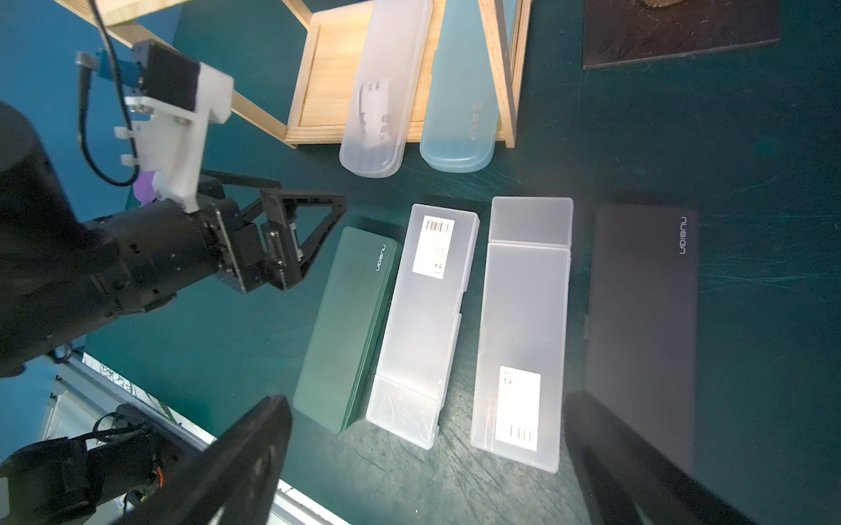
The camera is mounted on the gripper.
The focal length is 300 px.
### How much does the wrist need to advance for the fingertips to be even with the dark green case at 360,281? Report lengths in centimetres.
21.4

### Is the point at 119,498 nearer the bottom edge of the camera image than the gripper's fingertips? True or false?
True

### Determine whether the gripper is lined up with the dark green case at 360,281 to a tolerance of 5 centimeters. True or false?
False

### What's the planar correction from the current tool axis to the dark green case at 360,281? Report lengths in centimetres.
6.7 left / 8.3 down

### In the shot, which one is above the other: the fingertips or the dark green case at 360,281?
The dark green case at 360,281

